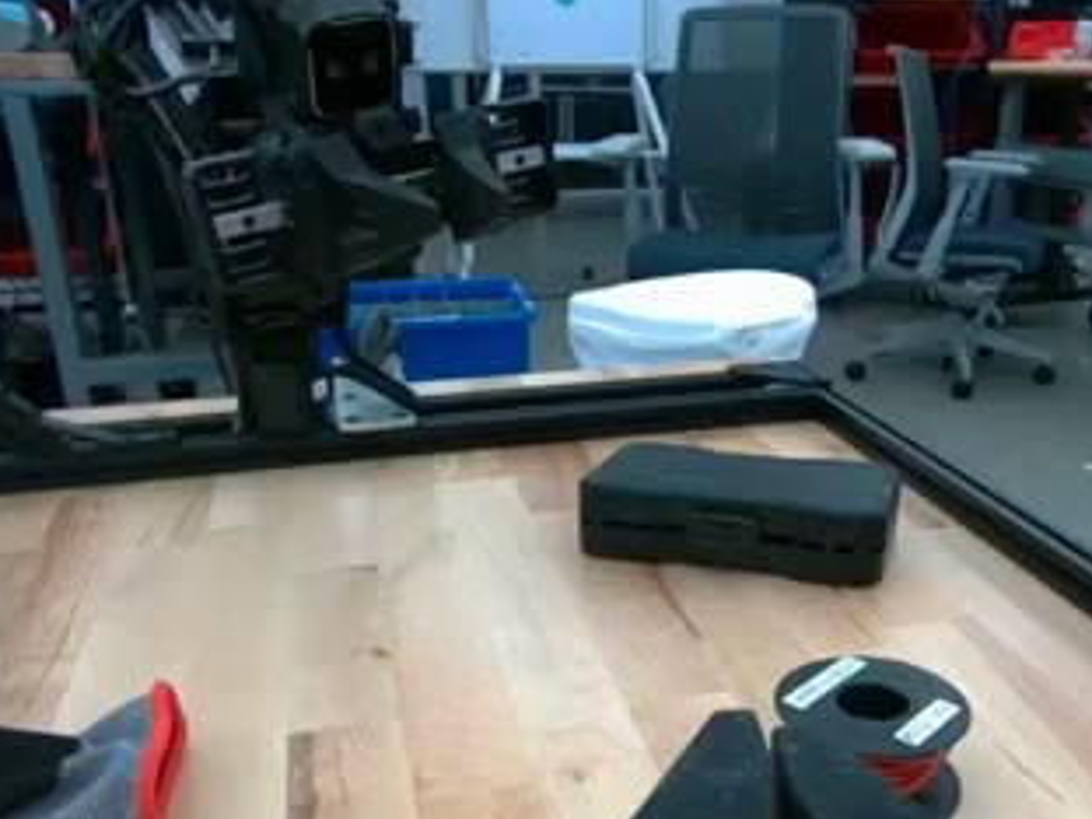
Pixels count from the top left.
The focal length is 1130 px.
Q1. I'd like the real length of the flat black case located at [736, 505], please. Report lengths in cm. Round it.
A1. about 16 cm

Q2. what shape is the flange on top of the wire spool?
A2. it's a round disc with a hole in the middle.

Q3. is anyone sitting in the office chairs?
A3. no, the chairs are empty.

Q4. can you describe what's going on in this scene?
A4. a wooden tabletop with a black frame around its edge holds a black case, a spool of reddish wire and a grey fabric item with a red edge. a black robot arm stands at the back left, and dark gripper fingers poke in at the bottom. beyond the table there are office chairs, a blue bin and a container with a white liner.

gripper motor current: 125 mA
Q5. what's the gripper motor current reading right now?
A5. 125 mA

